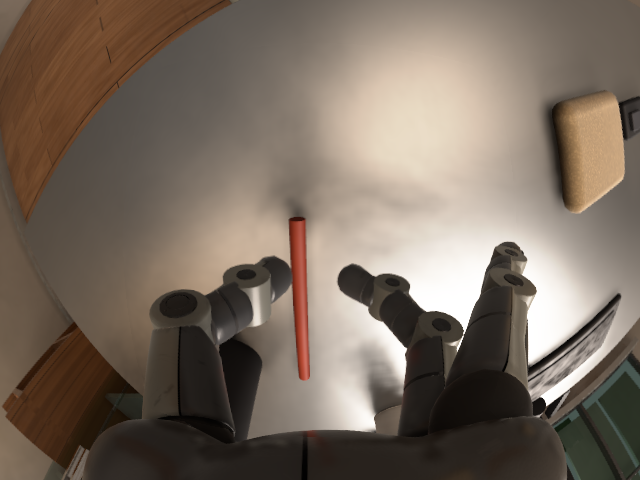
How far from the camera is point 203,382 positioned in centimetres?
6.4

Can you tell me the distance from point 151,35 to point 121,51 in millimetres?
191

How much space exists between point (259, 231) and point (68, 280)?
34.1 cm

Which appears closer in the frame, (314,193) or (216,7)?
(314,193)

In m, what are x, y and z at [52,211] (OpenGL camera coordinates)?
(-0.367, 0.039, -0.200)

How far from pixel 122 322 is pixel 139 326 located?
1.37 inches

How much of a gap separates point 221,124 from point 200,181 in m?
0.052

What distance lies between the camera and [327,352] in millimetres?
270

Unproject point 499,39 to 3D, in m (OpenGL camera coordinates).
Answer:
(0.171, 0.191, -0.139)

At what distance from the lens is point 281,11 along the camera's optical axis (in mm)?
141

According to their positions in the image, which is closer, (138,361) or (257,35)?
(257,35)

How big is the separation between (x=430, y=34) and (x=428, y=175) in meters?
0.128

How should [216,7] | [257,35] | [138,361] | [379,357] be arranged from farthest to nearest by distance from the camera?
[216,7], [138,361], [379,357], [257,35]

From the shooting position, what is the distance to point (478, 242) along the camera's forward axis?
0.218 metres

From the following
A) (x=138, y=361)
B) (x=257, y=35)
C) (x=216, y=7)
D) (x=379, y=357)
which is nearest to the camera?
(x=257, y=35)

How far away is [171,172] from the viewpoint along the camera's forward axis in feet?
0.630

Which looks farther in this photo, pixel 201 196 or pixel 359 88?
pixel 201 196

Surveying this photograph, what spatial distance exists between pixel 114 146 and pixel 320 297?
0.261 m

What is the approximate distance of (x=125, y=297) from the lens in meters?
0.246

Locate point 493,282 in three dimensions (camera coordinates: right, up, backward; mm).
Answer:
(66, -16, -78)

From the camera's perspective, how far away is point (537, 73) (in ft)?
0.482

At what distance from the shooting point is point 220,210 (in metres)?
0.206

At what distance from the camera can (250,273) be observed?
0.128 m
